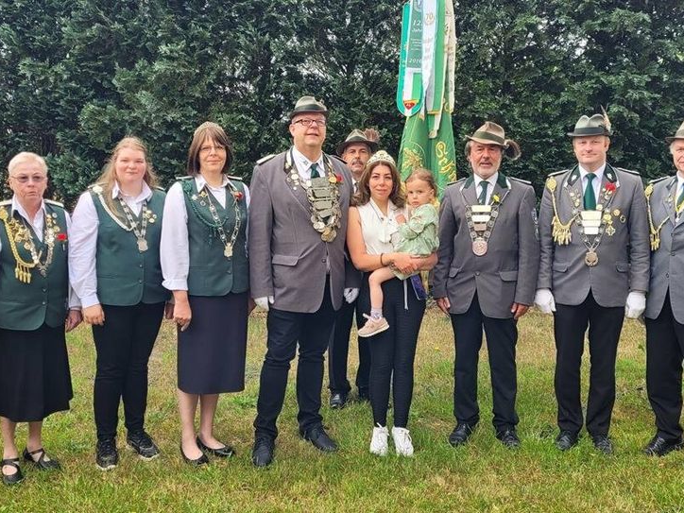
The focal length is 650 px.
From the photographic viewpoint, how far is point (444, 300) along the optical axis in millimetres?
4186

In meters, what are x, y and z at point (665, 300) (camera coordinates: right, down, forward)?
(1.89, 0.26, 3.89)

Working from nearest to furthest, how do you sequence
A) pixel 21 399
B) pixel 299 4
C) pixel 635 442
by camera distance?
1. pixel 21 399
2. pixel 635 442
3. pixel 299 4

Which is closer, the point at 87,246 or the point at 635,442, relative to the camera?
the point at 87,246

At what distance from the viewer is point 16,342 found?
336 cm

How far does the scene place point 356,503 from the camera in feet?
10.9

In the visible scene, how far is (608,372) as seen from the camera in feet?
13.2

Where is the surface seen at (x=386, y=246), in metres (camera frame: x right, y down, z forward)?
(0.27, -0.06, 3.88)

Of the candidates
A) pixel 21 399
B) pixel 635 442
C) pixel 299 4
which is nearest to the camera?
pixel 21 399

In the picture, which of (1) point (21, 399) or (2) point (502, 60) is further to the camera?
(2) point (502, 60)

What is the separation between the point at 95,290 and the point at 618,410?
3913mm

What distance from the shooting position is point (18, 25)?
26.4 feet

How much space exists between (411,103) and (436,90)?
258mm

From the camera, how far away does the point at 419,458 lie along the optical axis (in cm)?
389

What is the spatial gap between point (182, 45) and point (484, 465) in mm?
6018

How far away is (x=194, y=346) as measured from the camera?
3698mm

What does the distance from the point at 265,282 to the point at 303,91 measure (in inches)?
197

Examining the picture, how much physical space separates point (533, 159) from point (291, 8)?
352cm

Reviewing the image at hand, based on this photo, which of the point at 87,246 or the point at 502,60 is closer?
the point at 87,246

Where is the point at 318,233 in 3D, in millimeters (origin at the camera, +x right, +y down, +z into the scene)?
(-135, -131, 3756)

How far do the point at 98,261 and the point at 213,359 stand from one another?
0.85 meters

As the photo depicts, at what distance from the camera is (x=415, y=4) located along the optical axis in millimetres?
6209

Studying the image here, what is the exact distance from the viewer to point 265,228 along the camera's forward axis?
3.69 meters
